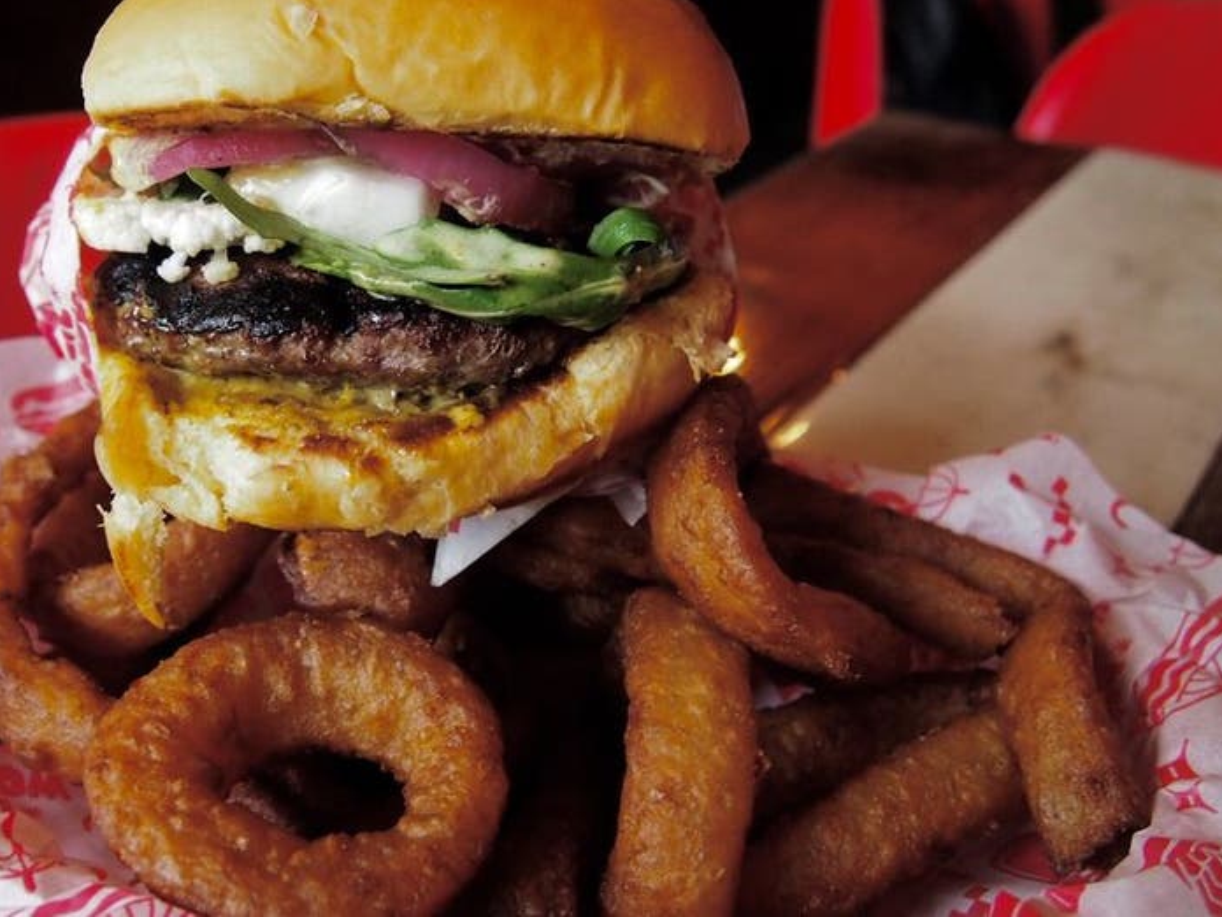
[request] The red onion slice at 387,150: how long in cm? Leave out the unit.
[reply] 7.5
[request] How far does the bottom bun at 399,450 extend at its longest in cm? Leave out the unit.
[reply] 10.0
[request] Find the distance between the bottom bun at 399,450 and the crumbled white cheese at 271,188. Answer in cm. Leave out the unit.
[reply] 5.0
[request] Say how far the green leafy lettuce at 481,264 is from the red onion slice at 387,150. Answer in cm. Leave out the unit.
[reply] 2.4
